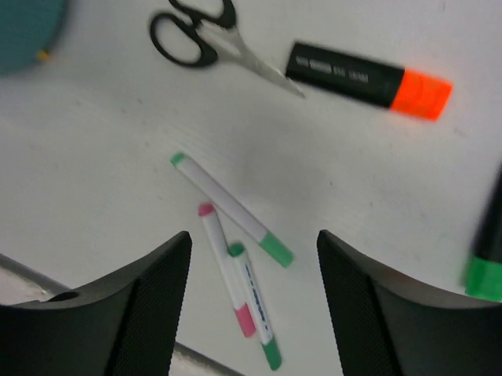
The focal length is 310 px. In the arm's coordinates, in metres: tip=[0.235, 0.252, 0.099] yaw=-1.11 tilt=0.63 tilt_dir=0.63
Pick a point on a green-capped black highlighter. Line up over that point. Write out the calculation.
Green-capped black highlighter: at (485, 258)
Where the gripper would land: (270, 186)
Gap right in the picture ≈ 0.158 m
Gap up in the picture ≈ -0.047 m
Picture right, in the arm's axes = (cos(yaw), sin(yaw)) = (cos(-1.11), sin(-1.11)) = (0.445, -0.896)
Picture up, in the arm's axes = (-sin(yaw), cos(yaw)) = (0.896, 0.445)
Move = gap right × picture right + gap up × picture up = 0.158 × (0.445, -0.896) + (-0.047) × (0.896, 0.445) = (0.028, -0.162) m
New position = tip + move = (0.235, 0.252) + (0.028, -0.162) = (0.263, 0.090) m
Distance to move = √(0.028² + (-0.162)²) = 0.164 m
Lined up before the move (within 0.02 m)? 0.164 ≥ 0.02, so no
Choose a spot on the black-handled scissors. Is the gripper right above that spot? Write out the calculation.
Black-handled scissors: at (205, 37)
Where the gripper would land: (270, 186)
Gap right in the picture ≈ -0.045 m
Gap up in the picture ≈ 0.106 m
Picture right, in the arm's axes = (cos(yaw), sin(yaw)) = (cos(-1.11), sin(-1.11)) = (0.445, -0.896)
Picture up, in the arm's axes = (-sin(yaw), cos(yaw)) = (0.896, 0.445)
Move = gap right × picture right + gap up × picture up = -0.045 × (0.445, -0.896) + 0.106 × (0.896, 0.445) = (0.075, 0.087) m
New position = tip + move = (0.235, 0.252) + (0.075, 0.087) = (0.310, 0.339) m
Distance to move = √(0.075² + 0.087²) = 0.115 m
Lined up (within 0.02 m)? 0.115 ≥ 0.02, so no
